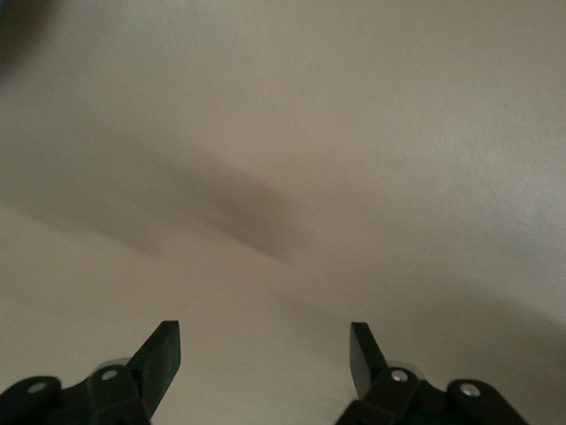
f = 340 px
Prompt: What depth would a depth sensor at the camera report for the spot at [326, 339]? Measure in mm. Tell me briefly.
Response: Approximately 247 millimeters.

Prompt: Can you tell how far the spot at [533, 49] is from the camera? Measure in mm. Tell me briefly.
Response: 181 millimeters, roughly.

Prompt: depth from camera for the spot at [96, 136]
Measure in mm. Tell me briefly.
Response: 207 millimeters.

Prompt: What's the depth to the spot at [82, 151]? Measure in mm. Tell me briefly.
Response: Roughly 210 millimeters.

